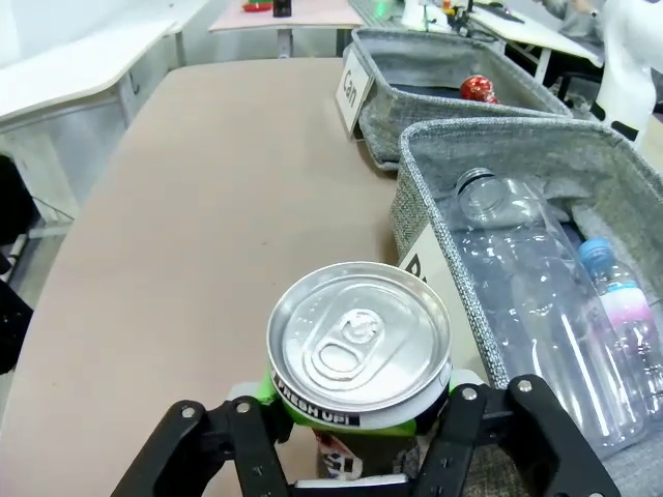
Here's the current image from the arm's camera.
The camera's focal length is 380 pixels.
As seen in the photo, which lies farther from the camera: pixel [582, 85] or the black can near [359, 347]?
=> Pixel [582, 85].
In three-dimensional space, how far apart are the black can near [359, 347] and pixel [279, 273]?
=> 18.3 cm.
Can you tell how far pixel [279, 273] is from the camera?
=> 28.6 cm.
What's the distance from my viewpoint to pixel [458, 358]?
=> 17.6 cm.
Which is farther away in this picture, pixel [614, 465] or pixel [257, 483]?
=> Pixel [614, 465].
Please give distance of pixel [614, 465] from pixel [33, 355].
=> 41.4 cm.
